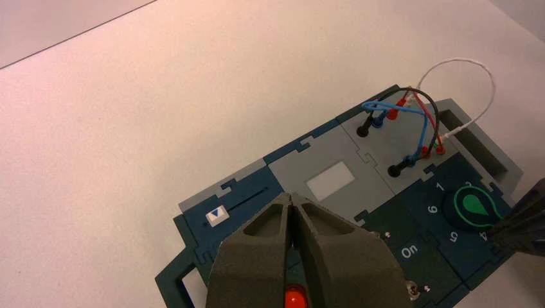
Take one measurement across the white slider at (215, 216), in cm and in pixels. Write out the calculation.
Physical size ≈ 1.9 cm
Edges: (208, 221), (226, 210)
Apparent size = √((226 - 208)² + (221 - 210)²) = 21 px
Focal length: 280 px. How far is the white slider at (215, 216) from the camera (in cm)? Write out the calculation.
Distance from the camera = focal length × physical size / apparent size = 280 × 1.9 / 21 = 25.3 cm
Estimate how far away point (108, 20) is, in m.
0.474
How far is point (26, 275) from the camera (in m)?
0.323
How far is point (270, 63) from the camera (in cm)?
45.6
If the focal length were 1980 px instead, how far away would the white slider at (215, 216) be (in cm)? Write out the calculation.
Distance from the camera = focal length × physical size / apparent size = 1980 × 1.9 / 21 = 179.1 cm
